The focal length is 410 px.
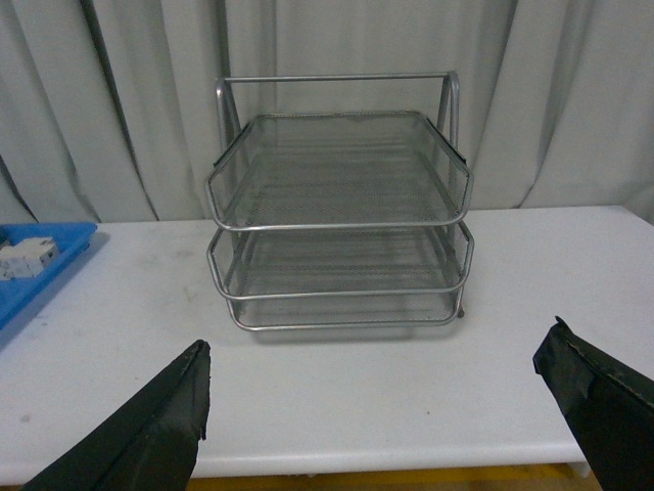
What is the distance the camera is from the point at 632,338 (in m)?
0.48

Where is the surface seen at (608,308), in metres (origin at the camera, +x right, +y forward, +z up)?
(0.366, 0.525, -0.075)

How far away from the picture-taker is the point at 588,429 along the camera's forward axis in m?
0.09

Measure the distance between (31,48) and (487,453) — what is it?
767 mm

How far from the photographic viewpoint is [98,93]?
626mm

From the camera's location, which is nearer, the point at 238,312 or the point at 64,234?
the point at 238,312

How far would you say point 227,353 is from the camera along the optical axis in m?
0.47

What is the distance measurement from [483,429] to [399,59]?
524mm

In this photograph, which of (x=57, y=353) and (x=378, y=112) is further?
(x=378, y=112)

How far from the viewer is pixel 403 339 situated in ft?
1.60

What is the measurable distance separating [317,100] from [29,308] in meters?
0.52

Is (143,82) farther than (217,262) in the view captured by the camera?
Yes

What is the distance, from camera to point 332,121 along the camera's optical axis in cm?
69.5

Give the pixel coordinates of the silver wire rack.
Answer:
[337, 204]

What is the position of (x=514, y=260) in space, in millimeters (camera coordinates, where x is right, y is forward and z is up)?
(291, 631, -15)

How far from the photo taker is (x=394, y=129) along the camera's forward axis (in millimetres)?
696

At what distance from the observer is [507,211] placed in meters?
0.77

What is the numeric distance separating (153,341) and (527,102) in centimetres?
65.0
